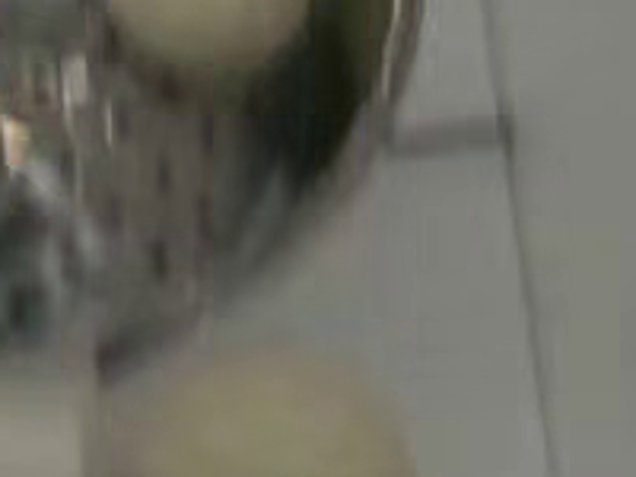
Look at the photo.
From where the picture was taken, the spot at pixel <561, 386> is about 58.7 centimeters away.
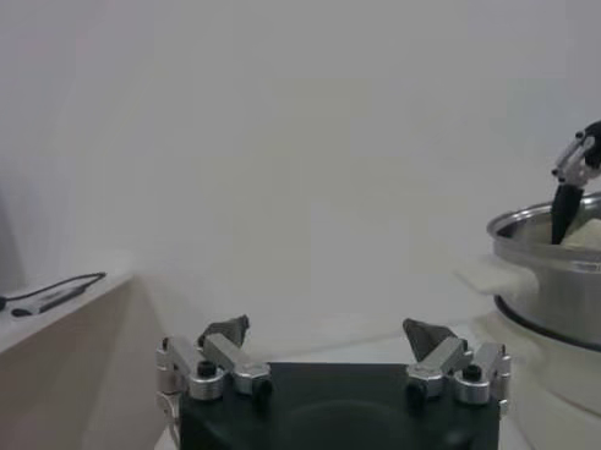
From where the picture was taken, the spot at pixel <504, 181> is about 65.8 centimeters away.
